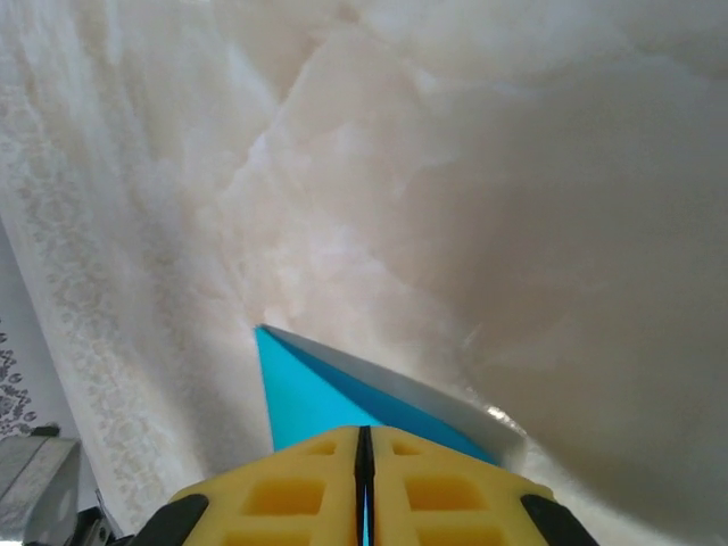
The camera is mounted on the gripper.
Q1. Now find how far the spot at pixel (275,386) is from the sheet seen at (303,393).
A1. Approx. 1.9 cm.

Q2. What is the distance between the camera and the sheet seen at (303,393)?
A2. Approx. 14.3 cm.

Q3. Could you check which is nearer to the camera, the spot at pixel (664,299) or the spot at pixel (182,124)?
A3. The spot at pixel (664,299).

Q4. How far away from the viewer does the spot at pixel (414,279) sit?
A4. Approx. 9.8 cm.

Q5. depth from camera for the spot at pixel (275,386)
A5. Approx. 15.8 cm.

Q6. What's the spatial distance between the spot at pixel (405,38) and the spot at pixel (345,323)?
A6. Approx. 6.9 cm.

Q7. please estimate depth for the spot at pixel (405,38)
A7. Approx. 8.2 cm.

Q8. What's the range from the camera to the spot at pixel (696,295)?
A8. Approx. 6.2 cm.

